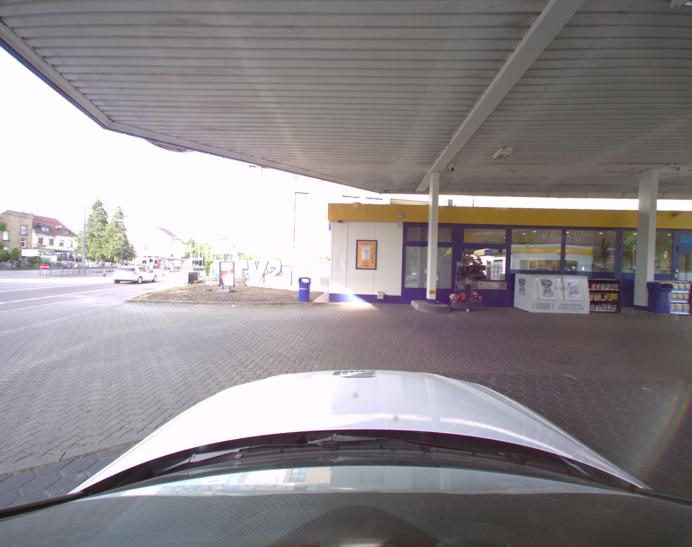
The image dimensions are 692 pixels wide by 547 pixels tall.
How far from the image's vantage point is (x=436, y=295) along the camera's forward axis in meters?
9.27

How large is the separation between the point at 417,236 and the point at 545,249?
28.9ft

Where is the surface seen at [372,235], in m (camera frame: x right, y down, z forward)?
(0.80, -1.29, 9.36)

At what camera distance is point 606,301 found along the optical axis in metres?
8.84

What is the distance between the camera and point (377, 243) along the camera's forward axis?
9.33 metres

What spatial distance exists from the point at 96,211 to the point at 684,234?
9358cm

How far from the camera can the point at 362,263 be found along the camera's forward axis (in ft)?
30.6

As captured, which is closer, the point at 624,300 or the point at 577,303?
the point at 577,303

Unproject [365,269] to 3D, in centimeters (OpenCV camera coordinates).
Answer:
(55, -11, 934)

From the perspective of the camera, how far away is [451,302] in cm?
826

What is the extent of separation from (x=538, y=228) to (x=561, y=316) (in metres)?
3.25

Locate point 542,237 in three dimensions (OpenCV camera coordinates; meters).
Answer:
(8.69, -1.56, 11.72)

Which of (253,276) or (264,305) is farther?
(253,276)

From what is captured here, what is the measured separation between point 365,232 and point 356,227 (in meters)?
0.38

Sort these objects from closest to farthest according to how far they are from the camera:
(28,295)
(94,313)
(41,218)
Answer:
(94,313) → (28,295) → (41,218)

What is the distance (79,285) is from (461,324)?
2528cm

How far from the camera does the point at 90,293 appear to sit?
14.7m

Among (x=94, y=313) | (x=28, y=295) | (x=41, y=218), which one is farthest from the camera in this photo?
(x=41, y=218)

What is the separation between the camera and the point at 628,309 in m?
8.32

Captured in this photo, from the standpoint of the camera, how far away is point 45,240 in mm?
64414

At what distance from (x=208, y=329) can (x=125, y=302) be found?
26.4 feet

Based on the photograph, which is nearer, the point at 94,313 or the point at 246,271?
the point at 94,313

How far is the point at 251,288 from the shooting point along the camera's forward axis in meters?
15.9
